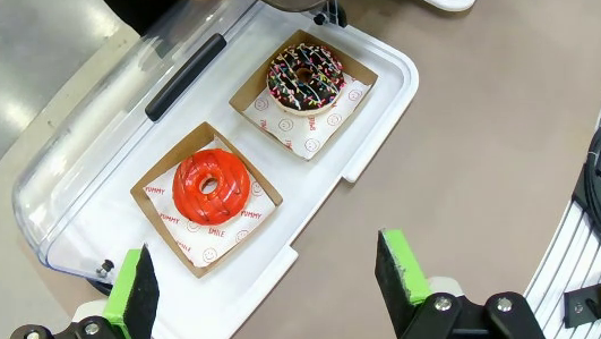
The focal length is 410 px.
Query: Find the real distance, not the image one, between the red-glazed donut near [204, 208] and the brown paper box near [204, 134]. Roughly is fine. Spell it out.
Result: Ten centimetres
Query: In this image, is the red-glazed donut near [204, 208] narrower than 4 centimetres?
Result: No
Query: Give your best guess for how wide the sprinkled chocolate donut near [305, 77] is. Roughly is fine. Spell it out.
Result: Nine centimetres
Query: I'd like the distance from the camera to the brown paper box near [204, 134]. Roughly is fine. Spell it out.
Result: Fifty centimetres
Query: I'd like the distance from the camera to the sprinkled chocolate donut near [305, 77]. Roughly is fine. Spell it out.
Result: Fifty centimetres
